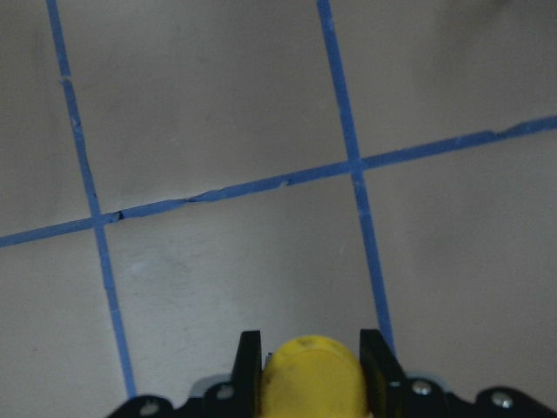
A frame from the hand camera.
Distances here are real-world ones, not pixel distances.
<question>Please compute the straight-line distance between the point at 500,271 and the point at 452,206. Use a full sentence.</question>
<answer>The straight-line distance between the point at 500,271 and the point at 452,206 is 6.2 centimetres.</answer>
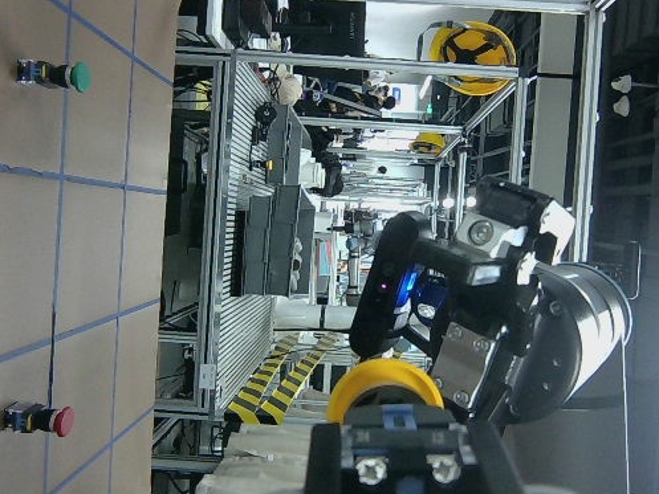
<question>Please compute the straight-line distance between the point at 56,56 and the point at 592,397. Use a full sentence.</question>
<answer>The straight-line distance between the point at 56,56 and the point at 592,397 is 80.9 centimetres.</answer>
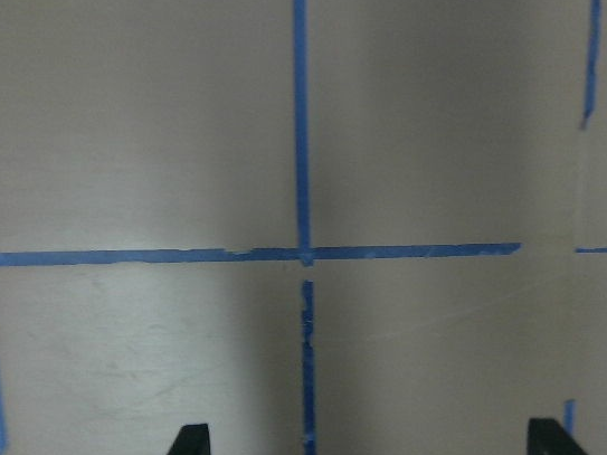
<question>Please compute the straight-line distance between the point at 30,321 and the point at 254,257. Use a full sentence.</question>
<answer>The straight-line distance between the point at 30,321 and the point at 254,257 is 17.9 centimetres.</answer>
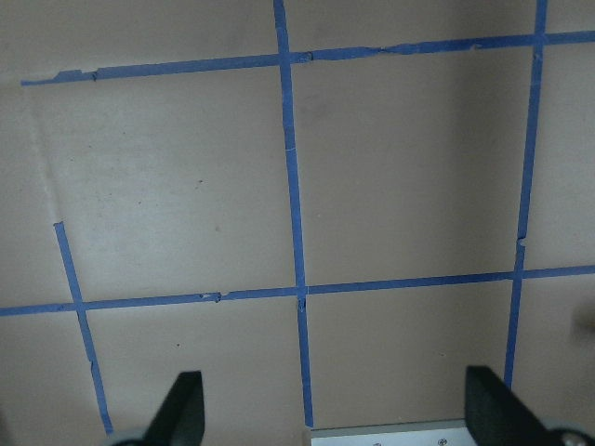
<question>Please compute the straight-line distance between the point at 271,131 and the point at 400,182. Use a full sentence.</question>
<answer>The straight-line distance between the point at 271,131 and the point at 400,182 is 13.9 centimetres.</answer>
